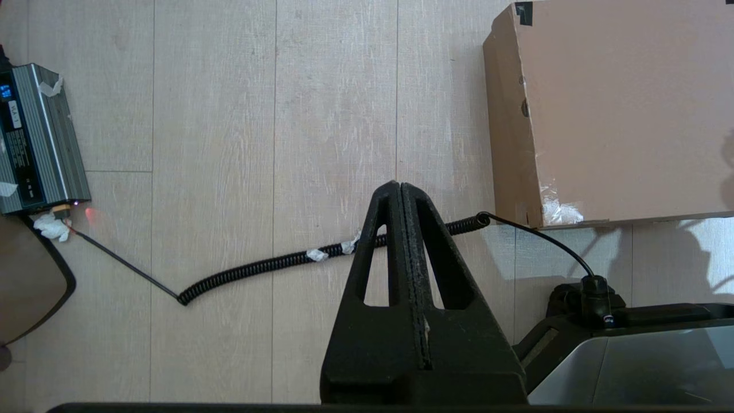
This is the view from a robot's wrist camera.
Which has the lower depth value, the spot at (x=480, y=19) or the spot at (x=723, y=76)? Return JSON. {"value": "spot at (x=723, y=76)"}
If I drew a straight line from the spot at (x=169, y=175) to the spot at (x=181, y=367), how long would it be (cm)? Return JSON. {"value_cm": 32.5}
What depth would a depth sensor at the camera report for the spot at (x=464, y=32) (cm)? Return JSON. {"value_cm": 61.7}
